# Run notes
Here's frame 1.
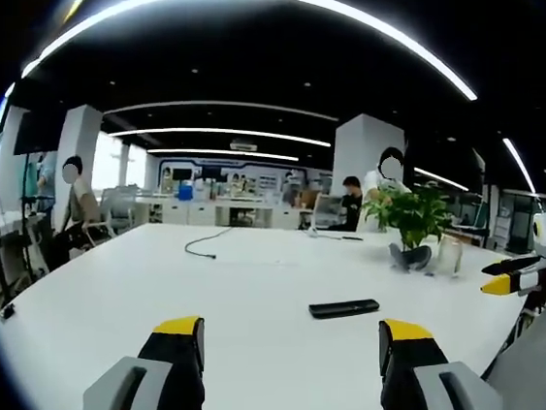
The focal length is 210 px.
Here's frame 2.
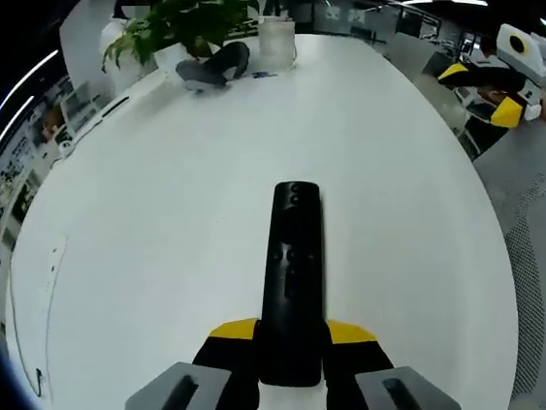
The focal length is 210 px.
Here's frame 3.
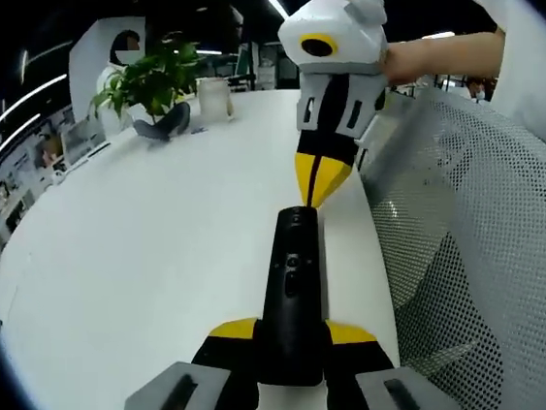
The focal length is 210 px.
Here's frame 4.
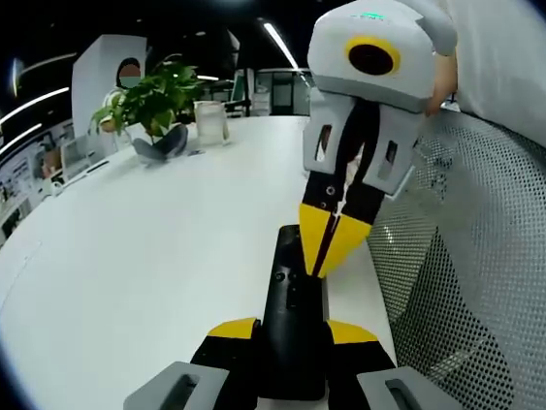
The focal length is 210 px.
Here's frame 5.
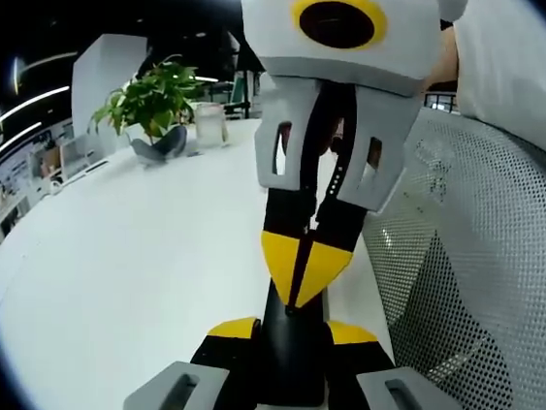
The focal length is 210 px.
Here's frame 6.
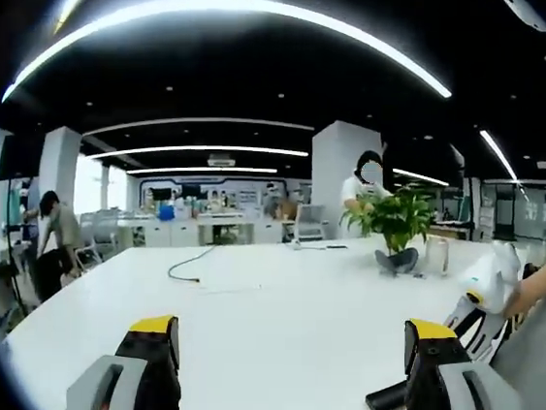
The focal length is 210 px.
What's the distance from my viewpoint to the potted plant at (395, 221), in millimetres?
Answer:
651 millimeters
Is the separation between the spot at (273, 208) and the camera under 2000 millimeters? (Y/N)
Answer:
N
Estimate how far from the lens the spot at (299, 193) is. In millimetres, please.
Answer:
4627 millimeters
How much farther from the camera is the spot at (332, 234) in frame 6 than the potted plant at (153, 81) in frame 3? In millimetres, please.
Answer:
2621 millimeters
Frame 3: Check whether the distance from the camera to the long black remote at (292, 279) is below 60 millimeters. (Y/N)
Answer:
N
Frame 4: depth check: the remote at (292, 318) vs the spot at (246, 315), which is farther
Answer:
The spot at (246, 315)
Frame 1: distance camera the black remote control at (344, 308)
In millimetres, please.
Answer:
346 millimeters
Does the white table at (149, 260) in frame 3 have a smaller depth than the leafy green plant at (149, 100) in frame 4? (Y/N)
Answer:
Y
